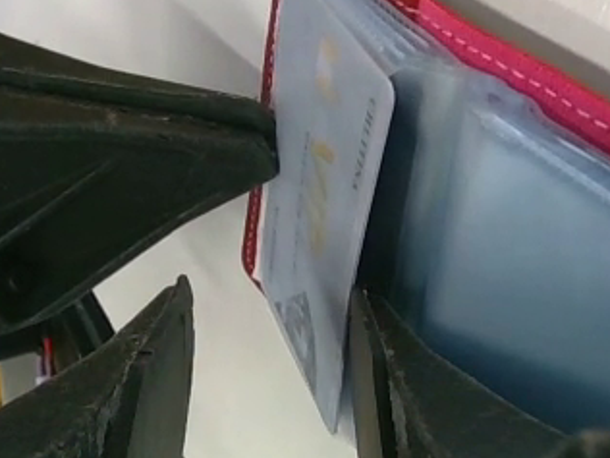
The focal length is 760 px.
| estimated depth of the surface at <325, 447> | 21 cm |
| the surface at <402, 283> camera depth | 14 cm |
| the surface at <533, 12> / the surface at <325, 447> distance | 13 cm |
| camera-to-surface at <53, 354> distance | 50 cm |
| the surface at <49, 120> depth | 16 cm |
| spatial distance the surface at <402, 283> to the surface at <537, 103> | 5 cm |
